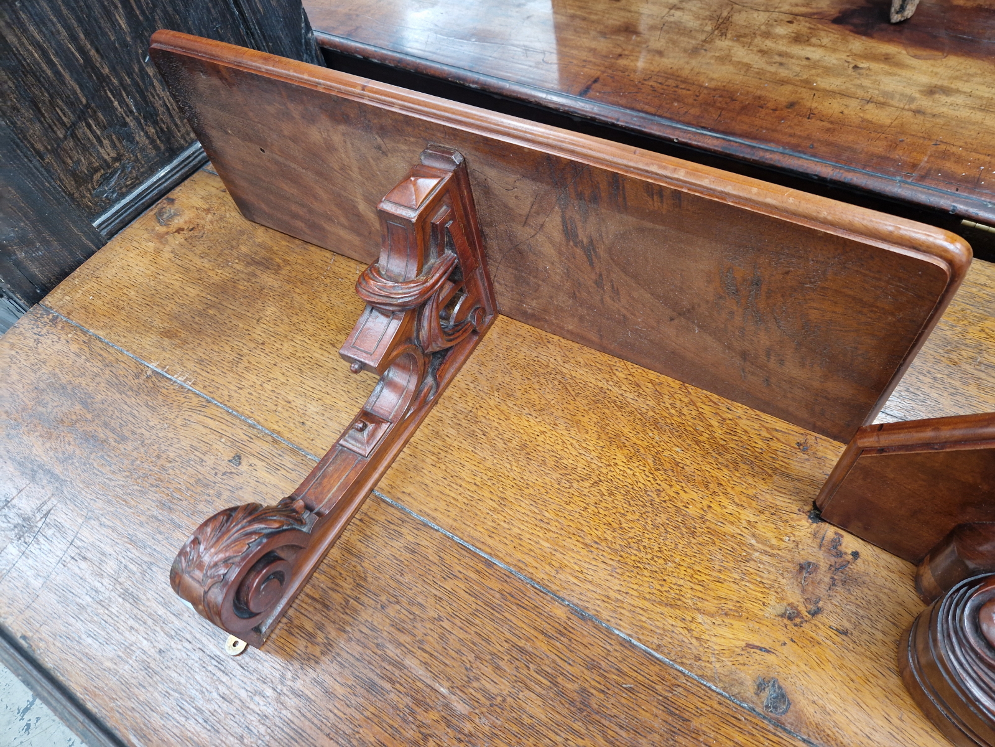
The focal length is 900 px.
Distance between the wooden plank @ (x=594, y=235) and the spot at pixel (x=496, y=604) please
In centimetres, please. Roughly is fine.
29 cm
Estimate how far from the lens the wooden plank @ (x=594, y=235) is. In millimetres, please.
700 mm
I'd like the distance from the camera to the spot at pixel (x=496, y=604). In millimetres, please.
690 mm
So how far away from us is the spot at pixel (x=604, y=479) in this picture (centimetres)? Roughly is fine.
74 cm
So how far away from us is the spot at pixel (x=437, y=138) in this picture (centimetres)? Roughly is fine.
70 cm
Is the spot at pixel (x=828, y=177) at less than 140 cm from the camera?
yes
